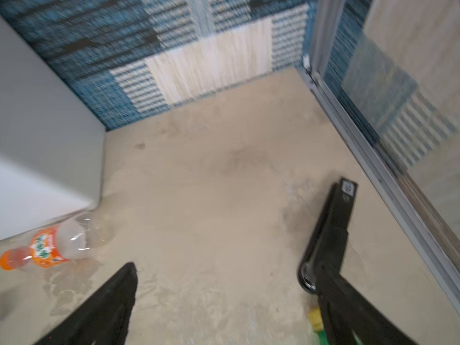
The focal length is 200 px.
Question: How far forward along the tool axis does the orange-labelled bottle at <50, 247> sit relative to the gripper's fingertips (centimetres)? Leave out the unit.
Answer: 15.4

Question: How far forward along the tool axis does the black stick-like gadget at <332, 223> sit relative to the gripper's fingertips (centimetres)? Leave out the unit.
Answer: 12.5

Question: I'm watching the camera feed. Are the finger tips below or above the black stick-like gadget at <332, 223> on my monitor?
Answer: below

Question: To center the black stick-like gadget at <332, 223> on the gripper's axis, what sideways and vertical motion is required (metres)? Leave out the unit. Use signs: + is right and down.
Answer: (0.130, 0.082)

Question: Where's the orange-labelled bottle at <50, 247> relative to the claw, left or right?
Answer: left

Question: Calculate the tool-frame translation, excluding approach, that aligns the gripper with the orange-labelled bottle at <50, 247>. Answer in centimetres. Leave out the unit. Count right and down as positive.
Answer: (-25.9, 14.9)

